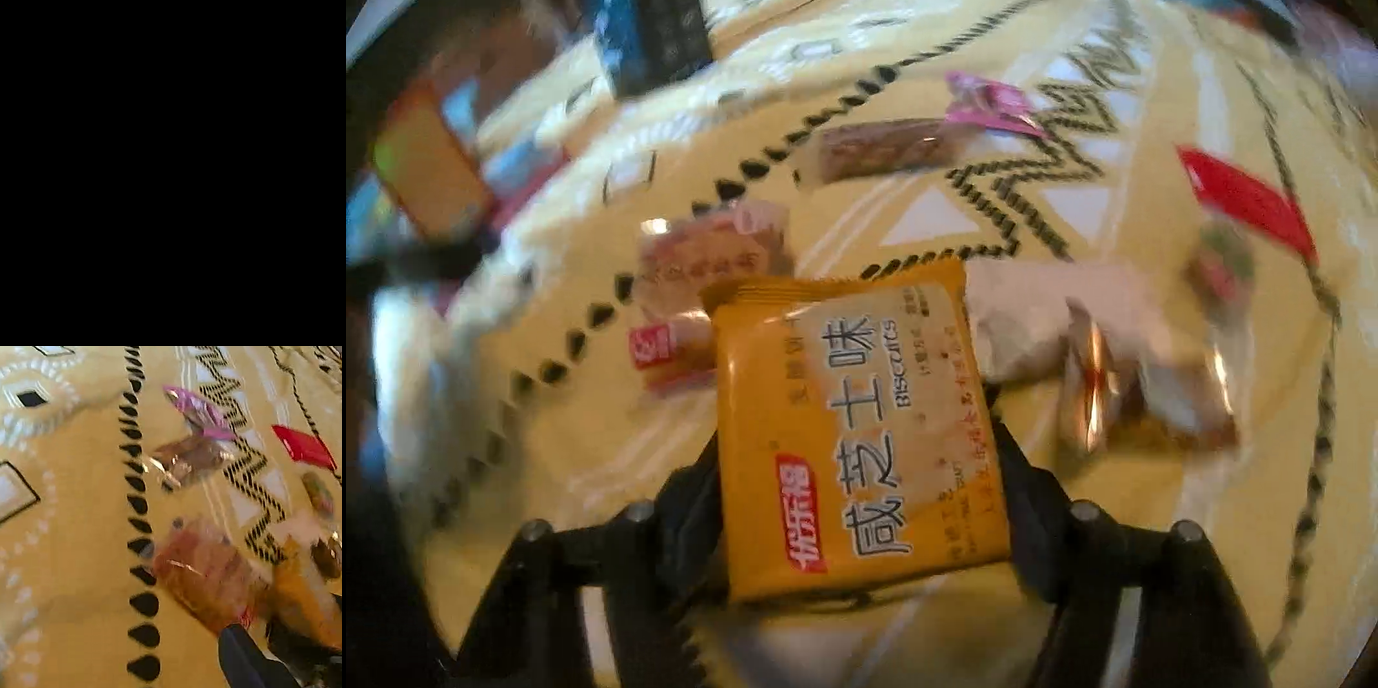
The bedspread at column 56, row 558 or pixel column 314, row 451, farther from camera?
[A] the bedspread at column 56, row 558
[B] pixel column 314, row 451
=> [B]
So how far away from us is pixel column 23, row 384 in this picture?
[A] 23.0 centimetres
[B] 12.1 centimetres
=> [A]
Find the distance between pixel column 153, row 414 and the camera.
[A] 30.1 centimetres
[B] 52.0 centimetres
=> [A]
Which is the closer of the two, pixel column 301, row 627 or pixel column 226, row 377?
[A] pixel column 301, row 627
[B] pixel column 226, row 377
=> [A]
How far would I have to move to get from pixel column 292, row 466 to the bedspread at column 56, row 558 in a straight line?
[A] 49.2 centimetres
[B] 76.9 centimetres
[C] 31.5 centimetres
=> [C]
